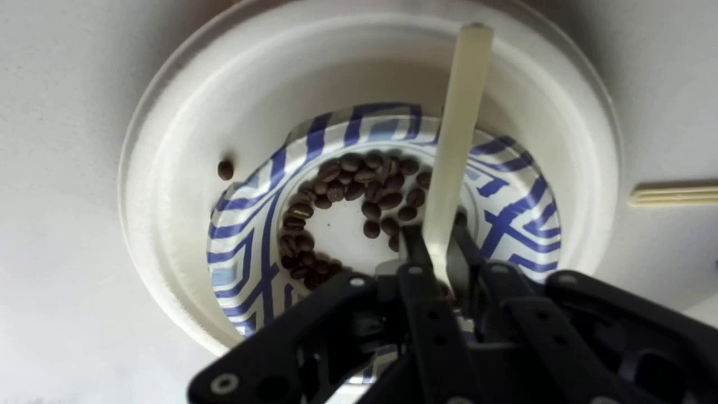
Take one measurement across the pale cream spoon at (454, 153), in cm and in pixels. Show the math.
Real span ≈ 1.0 cm
Edges: (436, 150), (467, 155)
Span in pixels = sqrt((467 - 436)^2 + (155 - 150)^2) = 31 px
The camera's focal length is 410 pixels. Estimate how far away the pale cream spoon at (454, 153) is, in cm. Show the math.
Depth = focal length * real span / span in pixels = 410 * 1.0 / 31 = 13.2 cm
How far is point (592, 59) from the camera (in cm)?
16.5
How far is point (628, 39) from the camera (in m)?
0.16
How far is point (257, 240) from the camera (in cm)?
17.2
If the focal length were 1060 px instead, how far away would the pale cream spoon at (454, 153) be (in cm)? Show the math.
Depth = focal length * real span / span in pixels = 1060 * 1.0 / 31 = 34.2 cm
